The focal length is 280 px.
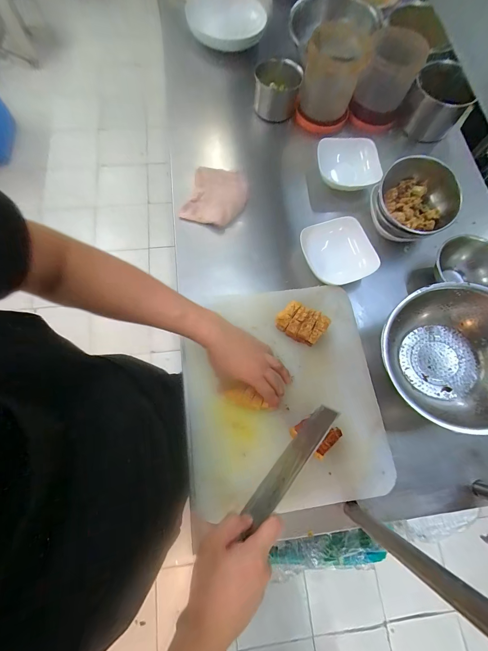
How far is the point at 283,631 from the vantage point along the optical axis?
112.5 centimetres

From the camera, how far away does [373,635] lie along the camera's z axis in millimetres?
1111

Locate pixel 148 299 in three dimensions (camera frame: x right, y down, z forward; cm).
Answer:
(-12.6, -3.5, 36.9)

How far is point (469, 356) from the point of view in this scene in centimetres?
52.9

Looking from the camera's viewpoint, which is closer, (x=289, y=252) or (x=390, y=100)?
(x=289, y=252)

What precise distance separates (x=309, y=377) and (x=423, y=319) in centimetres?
25.2

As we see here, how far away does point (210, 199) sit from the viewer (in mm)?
643

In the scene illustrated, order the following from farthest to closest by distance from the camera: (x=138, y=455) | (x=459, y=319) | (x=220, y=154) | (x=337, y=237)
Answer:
(x=220, y=154)
(x=337, y=237)
(x=459, y=319)
(x=138, y=455)

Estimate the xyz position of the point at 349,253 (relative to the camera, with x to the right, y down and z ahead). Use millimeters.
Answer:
(221, -151, 587)

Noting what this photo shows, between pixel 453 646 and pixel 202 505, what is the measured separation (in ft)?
5.016

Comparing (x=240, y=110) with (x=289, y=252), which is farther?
(x=240, y=110)

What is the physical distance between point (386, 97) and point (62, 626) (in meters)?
1.173

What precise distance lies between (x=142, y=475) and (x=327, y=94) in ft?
3.089

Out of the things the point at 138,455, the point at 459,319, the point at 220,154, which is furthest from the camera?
the point at 220,154

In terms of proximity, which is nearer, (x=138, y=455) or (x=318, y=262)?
(x=138, y=455)

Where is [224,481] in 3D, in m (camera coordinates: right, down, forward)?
(-0.032, 0.260, 0.467)

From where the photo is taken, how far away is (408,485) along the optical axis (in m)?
0.501

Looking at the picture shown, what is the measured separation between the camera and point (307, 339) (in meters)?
0.509

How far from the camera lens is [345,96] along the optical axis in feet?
2.345

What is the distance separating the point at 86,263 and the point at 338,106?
778 mm

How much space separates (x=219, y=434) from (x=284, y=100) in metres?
0.815

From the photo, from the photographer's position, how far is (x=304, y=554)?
0.679 m

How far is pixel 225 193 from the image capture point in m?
0.644
